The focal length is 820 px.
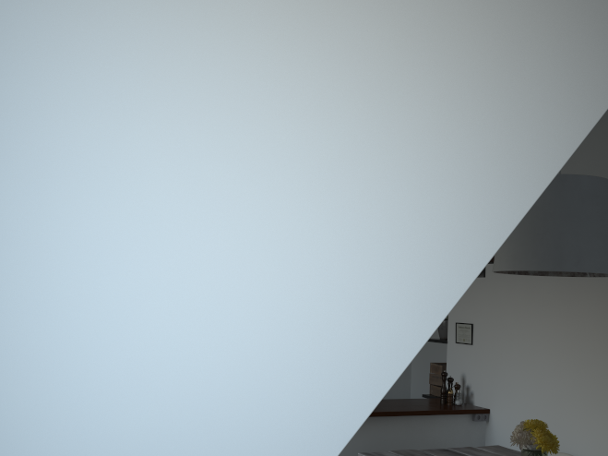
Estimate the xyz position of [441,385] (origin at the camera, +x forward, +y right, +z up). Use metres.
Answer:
(7.42, 1.26, -1.45)

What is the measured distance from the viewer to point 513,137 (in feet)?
4.45

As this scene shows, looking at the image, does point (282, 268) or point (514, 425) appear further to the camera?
point (514, 425)

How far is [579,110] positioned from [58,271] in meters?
0.91

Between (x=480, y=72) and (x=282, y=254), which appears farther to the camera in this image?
(x=480, y=72)

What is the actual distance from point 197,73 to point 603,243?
3.47 meters

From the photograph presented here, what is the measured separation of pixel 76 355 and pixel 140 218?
0.20m

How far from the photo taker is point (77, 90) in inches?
42.5

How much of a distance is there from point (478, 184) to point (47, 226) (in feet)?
2.19

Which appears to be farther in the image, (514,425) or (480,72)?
(514,425)

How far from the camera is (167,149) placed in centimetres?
112

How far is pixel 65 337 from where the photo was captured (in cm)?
105

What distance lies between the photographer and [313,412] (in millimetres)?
1183

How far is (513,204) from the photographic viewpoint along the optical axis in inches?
53.1

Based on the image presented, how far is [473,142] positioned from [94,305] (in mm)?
648

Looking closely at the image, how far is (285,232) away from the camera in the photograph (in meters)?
1.18

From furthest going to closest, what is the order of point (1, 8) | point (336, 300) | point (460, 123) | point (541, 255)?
1. point (541, 255)
2. point (460, 123)
3. point (336, 300)
4. point (1, 8)

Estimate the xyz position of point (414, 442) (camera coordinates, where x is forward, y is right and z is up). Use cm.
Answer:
(636, 87, -169)

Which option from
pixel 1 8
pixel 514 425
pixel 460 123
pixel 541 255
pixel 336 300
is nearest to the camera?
pixel 1 8

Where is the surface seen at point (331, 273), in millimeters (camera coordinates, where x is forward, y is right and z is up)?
(1208, 41, -68)

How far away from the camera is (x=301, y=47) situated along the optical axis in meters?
1.21

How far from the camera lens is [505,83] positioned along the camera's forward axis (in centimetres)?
136

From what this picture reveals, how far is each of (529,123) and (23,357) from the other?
873 mm
